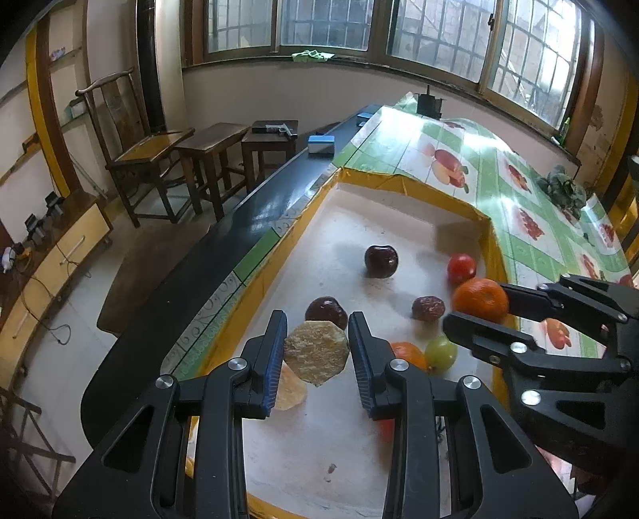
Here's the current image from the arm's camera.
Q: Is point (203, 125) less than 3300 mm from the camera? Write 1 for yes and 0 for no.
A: 1
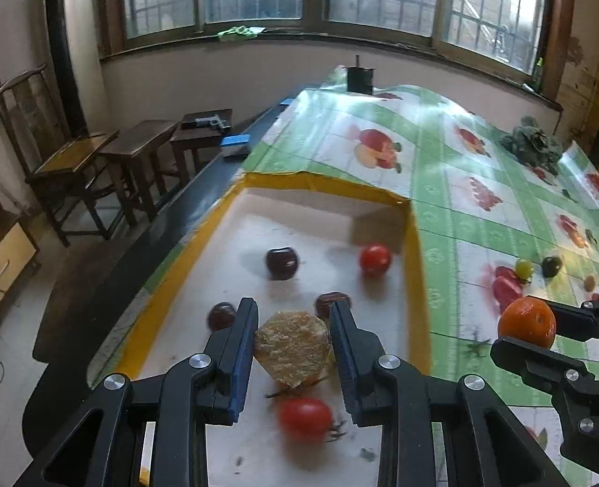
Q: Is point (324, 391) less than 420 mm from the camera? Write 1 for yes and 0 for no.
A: 1
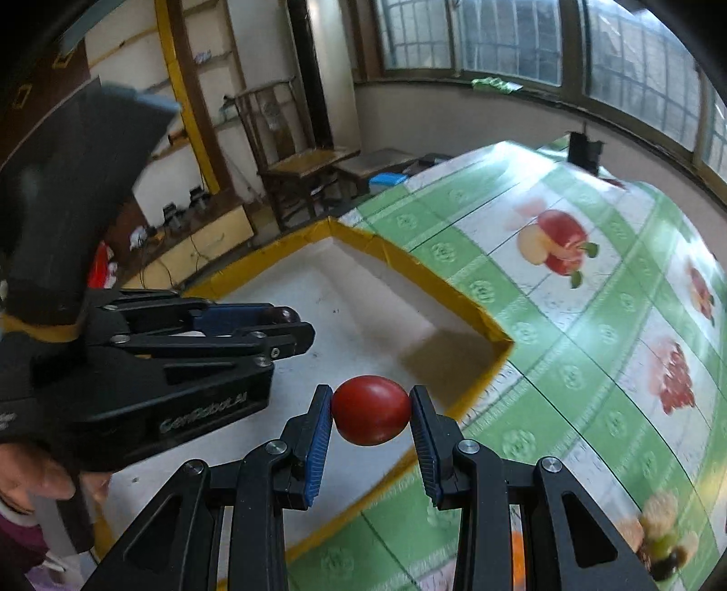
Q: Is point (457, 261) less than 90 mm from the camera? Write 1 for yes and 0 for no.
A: 0
